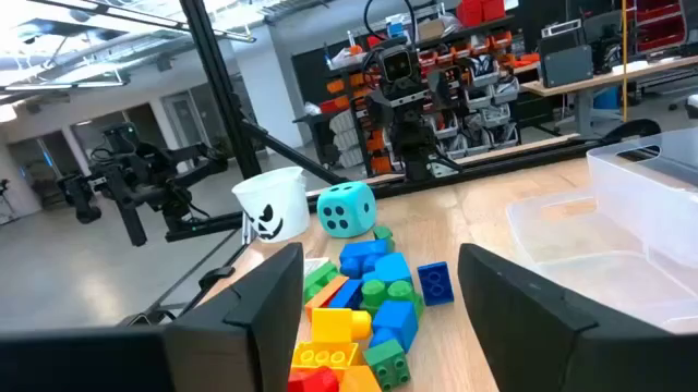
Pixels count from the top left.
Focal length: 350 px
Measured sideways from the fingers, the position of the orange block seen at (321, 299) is 1.8in left.
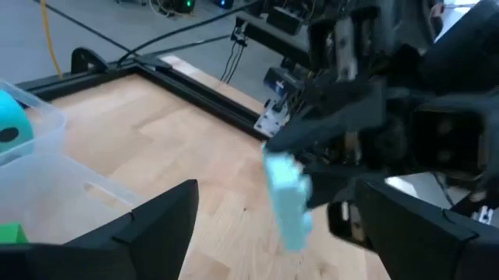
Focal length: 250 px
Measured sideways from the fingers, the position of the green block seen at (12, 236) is 6.9in left.
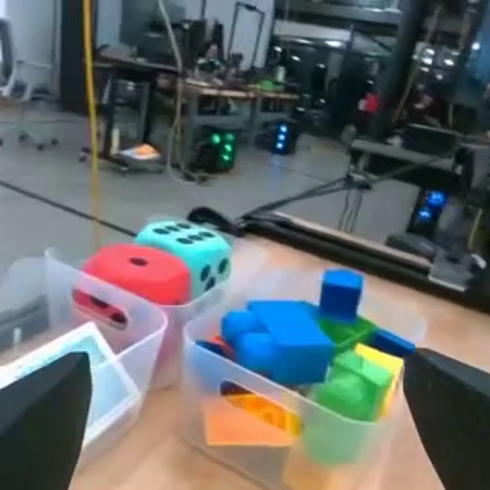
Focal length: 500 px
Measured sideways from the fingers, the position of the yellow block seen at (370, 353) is 4.0in right.
